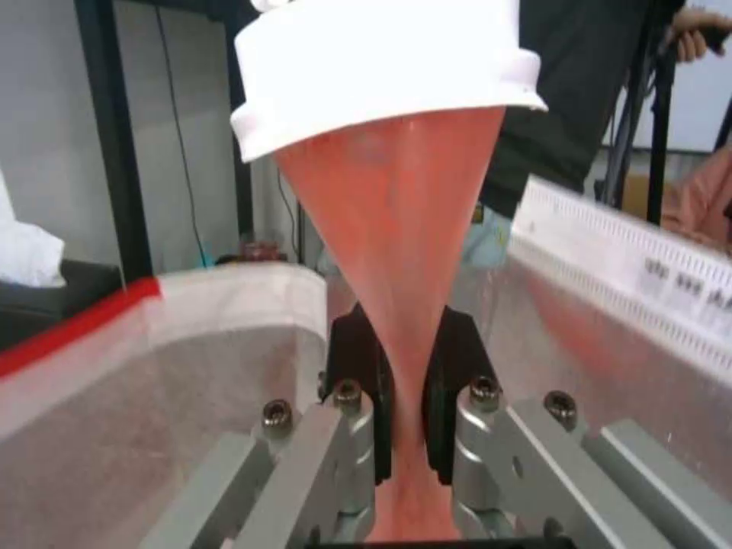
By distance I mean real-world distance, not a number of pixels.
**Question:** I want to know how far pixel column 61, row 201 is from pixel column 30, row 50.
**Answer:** 192 mm

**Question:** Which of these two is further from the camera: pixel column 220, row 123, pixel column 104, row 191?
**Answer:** Pixel column 220, row 123

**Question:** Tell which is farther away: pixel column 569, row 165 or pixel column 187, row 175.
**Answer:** Pixel column 187, row 175

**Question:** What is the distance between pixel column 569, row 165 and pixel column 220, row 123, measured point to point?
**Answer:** 969 mm

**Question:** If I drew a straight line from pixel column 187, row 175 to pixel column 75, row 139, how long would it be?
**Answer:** 349 mm

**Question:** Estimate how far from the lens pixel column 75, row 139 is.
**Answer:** 695 mm

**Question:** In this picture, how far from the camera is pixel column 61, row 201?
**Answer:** 685 mm

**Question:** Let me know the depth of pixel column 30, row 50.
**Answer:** 608 mm

